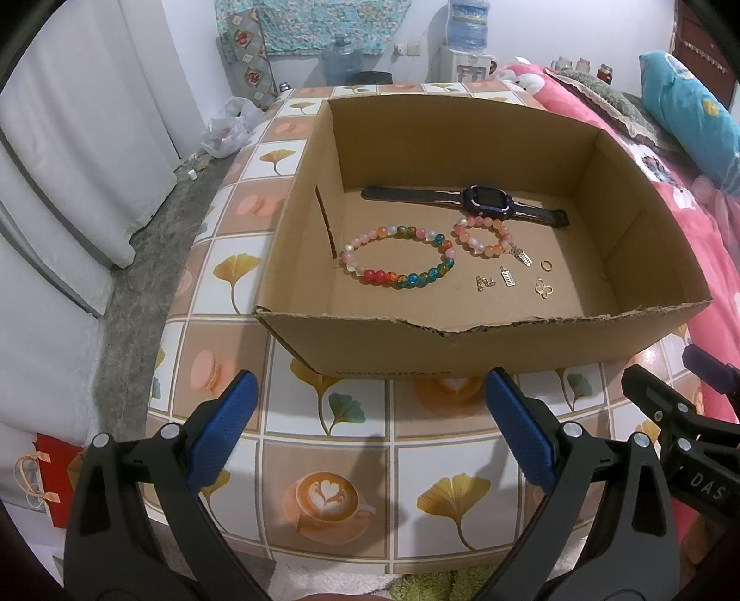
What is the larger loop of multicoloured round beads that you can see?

It is a beaded bracelet.

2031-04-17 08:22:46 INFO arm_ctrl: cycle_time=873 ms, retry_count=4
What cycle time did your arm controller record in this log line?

The log line records a cycle time of 873 ms.

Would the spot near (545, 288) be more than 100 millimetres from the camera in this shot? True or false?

true

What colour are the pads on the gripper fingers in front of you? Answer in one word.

Blue

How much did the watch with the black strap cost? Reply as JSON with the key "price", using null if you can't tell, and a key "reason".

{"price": null, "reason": "The photo doesn't show what the watch cost."}

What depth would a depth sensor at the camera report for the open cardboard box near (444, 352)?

Somewhere near 133 millimetres.

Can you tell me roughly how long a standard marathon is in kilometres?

About 42 kilometres

